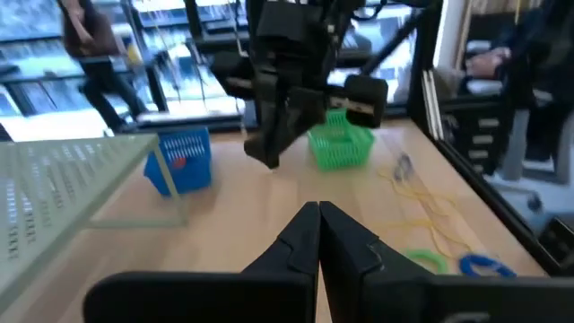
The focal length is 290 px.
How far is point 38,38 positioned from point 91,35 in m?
0.984

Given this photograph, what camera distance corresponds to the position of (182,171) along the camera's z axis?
19.86 inches

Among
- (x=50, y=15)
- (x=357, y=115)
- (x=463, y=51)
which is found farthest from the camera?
(x=50, y=15)

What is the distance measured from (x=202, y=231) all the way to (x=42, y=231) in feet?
0.728

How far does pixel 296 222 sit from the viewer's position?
8.6cm

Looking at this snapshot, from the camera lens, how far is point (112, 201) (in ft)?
1.735

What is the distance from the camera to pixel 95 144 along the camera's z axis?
37.0cm

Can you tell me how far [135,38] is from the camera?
6.171 ft

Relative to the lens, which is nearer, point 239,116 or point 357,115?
point 357,115

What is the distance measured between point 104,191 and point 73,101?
3.281 meters

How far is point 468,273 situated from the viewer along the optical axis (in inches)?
13.46

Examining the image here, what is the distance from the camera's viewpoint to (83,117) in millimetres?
2960

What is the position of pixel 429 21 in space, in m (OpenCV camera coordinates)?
(0.285, -0.293, 0.588)

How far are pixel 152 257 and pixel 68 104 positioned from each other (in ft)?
10.667

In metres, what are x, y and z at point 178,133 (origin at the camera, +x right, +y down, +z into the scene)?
(-0.237, -0.066, 0.619)

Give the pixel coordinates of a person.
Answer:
(90, 54)

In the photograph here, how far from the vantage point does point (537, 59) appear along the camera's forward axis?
633 millimetres

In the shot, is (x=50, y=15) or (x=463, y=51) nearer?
(x=463, y=51)
